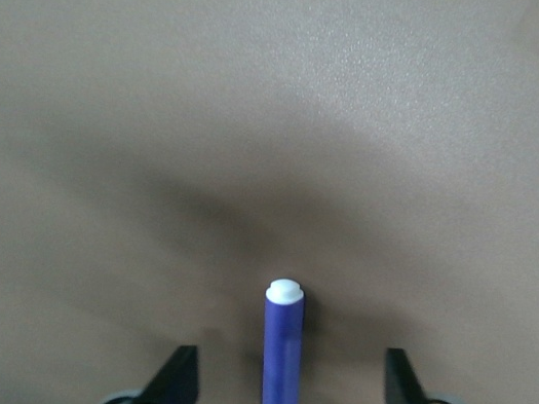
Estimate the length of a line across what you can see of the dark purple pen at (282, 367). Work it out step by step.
Real span ≈ 1.4 cm
Endpoints: (263, 366), (299, 368)
Span in pixels = √((299 - 263)² + (368 - 366)²) = 36 px
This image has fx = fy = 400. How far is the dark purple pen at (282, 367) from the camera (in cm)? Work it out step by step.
Distance from the camera = focal length × real span / span in pixels = 400 × 1.4 / 36 = 15.6 cm
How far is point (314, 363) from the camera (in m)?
0.17
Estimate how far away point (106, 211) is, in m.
0.16
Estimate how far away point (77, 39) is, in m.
0.14
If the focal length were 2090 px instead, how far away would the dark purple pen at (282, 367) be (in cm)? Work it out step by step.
Distance from the camera = focal length × real span / span in pixels = 2090 × 1.4 / 36 = 81.3 cm
